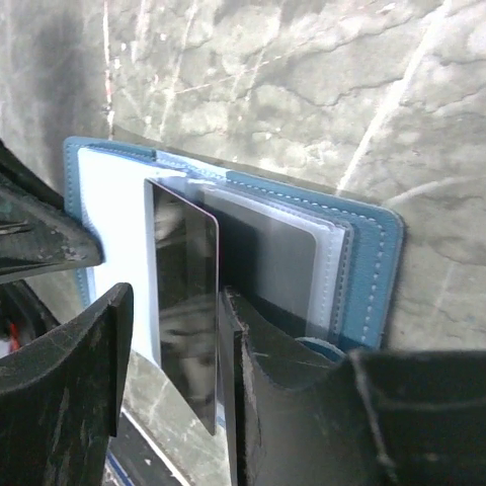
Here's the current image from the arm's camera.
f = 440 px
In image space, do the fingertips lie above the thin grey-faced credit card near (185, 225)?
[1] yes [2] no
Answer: 2
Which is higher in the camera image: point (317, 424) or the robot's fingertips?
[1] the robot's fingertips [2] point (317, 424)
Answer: 1
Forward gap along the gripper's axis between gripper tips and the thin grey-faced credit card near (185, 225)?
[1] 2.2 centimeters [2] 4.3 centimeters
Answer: 1
